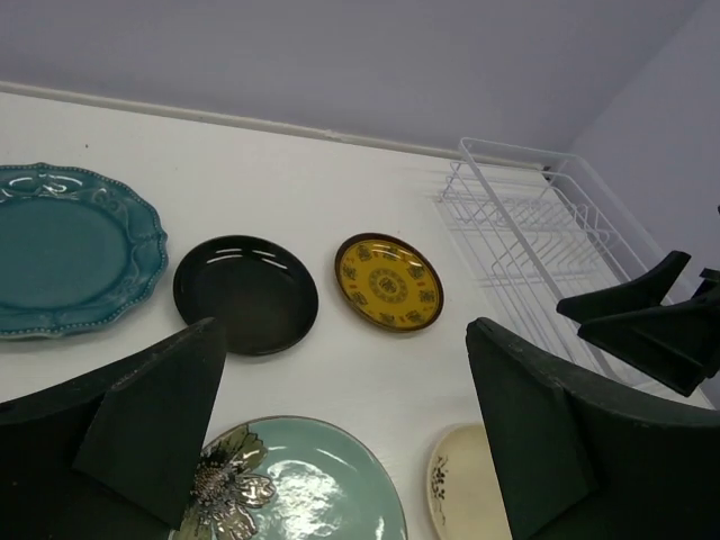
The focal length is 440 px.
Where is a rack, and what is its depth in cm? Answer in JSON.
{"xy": [546, 235], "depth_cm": 80.5}
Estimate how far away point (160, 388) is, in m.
0.103
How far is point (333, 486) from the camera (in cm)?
38.9
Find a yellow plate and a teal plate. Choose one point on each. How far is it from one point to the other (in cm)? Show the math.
Yellow plate: pixel (388, 281), depth ≈ 56.5 cm
Teal plate: pixel (83, 253), depth ≈ 41.7 cm
Gap in the image plane ≈ 30.1 cm
Depth gap = 56.5 - 41.7 = 14.8 cm
Distance = √(gap in the image plane² + depth gap²) = √(30.1² + 14.8²) = 33.5 cm
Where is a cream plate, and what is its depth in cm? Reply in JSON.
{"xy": [461, 483], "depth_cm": 43.9}
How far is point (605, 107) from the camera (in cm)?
89.5
